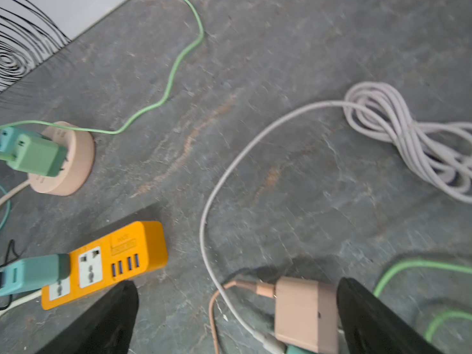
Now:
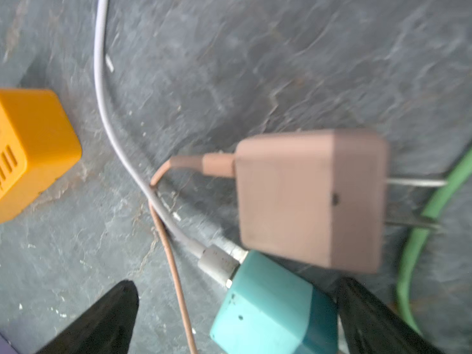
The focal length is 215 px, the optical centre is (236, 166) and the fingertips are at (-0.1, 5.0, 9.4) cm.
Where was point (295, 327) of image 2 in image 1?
out of view
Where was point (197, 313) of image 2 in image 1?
out of view
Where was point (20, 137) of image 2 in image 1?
[148, 251]
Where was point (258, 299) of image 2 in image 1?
out of view
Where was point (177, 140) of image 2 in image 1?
[236, 268]
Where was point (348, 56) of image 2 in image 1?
[323, 250]
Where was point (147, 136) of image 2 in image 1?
[217, 262]
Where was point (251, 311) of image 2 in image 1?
out of view
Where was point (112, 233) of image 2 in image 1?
[170, 325]
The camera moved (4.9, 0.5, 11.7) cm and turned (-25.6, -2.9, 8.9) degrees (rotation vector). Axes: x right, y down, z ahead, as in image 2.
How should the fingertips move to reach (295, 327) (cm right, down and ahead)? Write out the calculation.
Match in image 1: out of view, so can't triangulate
Estimated depth: about 8.1 cm
Right of the camera: about 2.2 cm
Down from the camera: about 5.7 cm
Offset = (right, down, depth) - fingertips = (2.2, 5.7, 8.1) - (-0.1, 5.0, 9.4) = (2.3, 0.7, -1.3) cm
Between the fingers? maybe
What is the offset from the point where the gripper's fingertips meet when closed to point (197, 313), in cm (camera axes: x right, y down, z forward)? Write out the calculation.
Match in image 1: out of view, so can't triangulate
Estimated depth: about 13.8 cm
Right of the camera: about -2.5 cm
Down from the camera: about 8.8 cm
Offset = (right, down, depth) - fingertips = (-2.5, 8.8, 13.8) - (-0.1, 5.0, 9.4) = (-2.4, 3.8, 4.4) cm
Between the fingers? no
